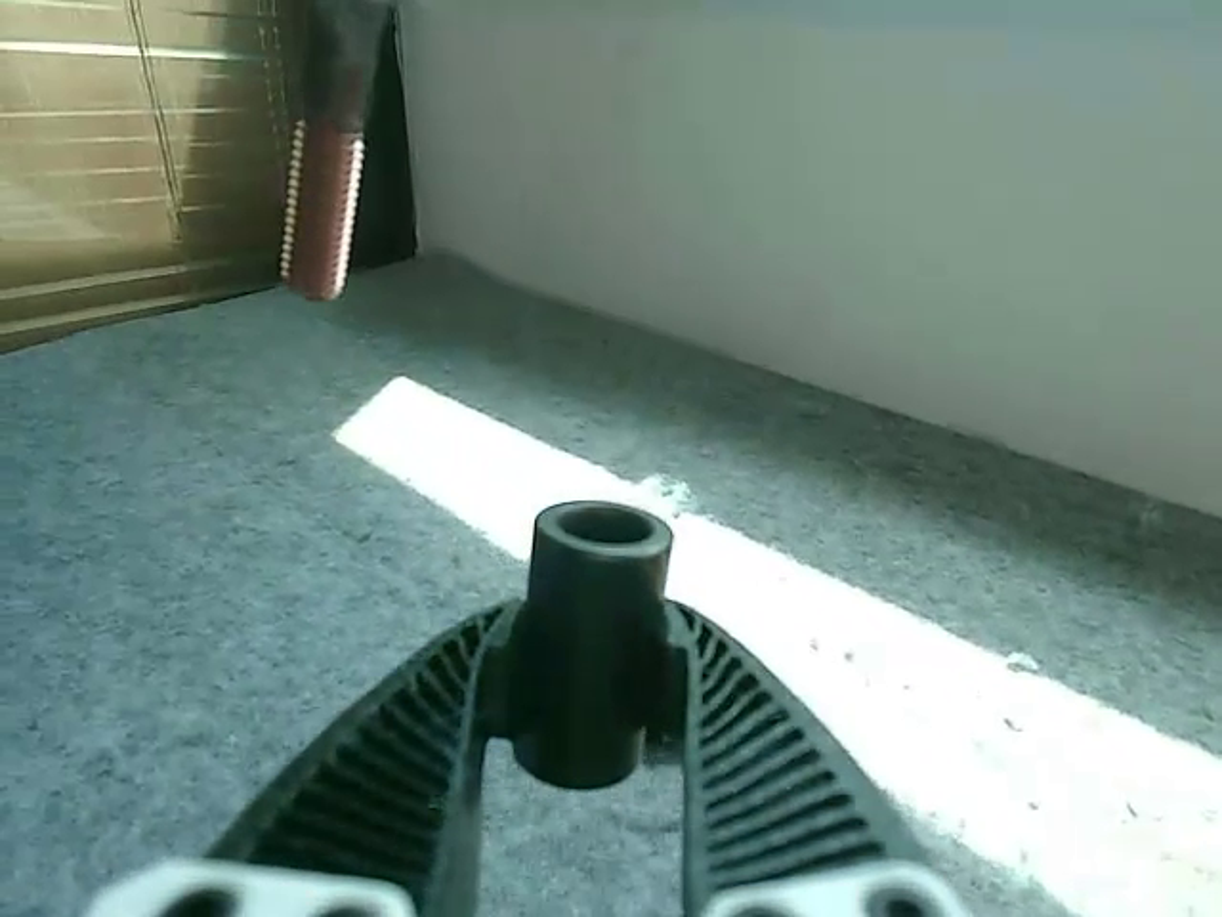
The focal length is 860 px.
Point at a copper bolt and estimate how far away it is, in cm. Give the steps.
Location: (325, 163)
Endpoints: (309, 296), (330, 126)
Apparent span = sqrt((330 - 309)^2 + (296 - 126)^2) = 171 px
True span: about 2.6 cm
Depth = focal length * true span / apparent span = 860 * 2.6 / 171 = 13.1 cm
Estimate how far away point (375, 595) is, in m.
0.35
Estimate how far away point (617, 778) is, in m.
0.12
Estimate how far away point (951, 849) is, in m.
0.26
